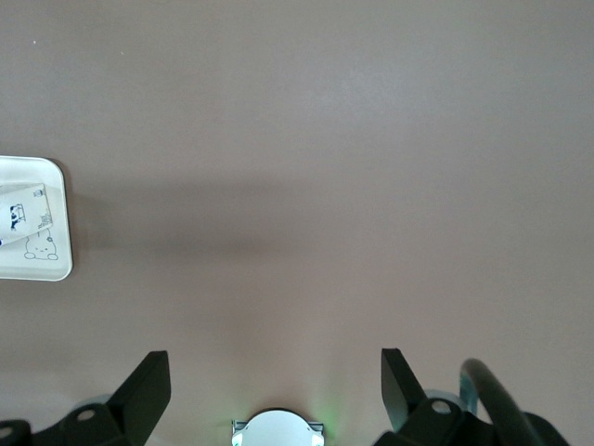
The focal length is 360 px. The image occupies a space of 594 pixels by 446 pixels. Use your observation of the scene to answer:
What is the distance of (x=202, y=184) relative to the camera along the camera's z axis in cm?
60.2

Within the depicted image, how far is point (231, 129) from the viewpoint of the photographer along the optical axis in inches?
22.82

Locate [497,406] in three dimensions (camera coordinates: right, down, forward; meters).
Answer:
(0.061, 0.056, 0.108)

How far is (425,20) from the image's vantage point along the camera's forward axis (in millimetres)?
535

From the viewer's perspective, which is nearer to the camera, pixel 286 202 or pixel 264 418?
pixel 286 202

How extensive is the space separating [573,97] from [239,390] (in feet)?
2.545

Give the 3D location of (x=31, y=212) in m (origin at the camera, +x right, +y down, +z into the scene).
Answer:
(-0.428, -0.019, 0.568)

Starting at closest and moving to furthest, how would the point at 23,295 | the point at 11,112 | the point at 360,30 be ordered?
the point at 360,30 < the point at 11,112 < the point at 23,295

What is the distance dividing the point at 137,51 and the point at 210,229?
302 mm

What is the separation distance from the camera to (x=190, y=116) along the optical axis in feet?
1.886

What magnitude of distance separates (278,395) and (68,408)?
0.432 m

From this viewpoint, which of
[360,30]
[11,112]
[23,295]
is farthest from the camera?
[23,295]

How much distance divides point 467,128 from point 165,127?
48.7 centimetres

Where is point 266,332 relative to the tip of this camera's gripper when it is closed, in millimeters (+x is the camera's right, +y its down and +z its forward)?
(-50, 142, 508)

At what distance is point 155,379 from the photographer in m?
0.134

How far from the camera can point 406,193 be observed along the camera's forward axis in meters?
0.602

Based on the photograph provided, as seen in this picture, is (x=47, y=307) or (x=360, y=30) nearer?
(x=360, y=30)

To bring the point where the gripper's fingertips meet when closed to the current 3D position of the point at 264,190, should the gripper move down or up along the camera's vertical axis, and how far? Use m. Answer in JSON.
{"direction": "up", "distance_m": 0.116}

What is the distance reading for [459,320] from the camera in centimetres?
66.1

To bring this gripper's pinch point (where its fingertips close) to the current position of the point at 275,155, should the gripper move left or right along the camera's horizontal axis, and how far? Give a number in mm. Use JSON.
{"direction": "left", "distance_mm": 29}

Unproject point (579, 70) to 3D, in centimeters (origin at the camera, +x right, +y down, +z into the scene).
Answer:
(43.2, -23.8, 54.9)

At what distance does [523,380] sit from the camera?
693mm

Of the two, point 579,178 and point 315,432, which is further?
point 315,432

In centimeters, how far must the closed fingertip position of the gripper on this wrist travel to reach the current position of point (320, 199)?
45.7

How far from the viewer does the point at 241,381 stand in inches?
27.63

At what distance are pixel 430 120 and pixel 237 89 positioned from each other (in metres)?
0.310

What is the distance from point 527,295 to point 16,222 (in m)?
0.862
